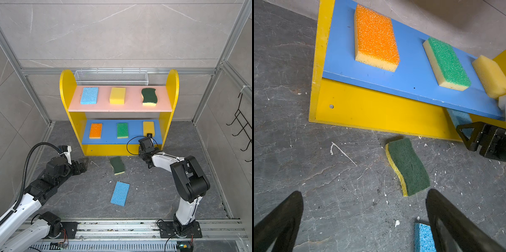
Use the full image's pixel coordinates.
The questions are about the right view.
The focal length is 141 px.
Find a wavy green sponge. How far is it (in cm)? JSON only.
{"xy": [408, 167], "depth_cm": 31.1}
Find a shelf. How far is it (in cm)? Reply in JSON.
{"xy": [371, 106], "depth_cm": 36.1}
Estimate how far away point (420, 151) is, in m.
0.373
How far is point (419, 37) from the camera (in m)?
0.334
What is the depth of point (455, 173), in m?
0.386
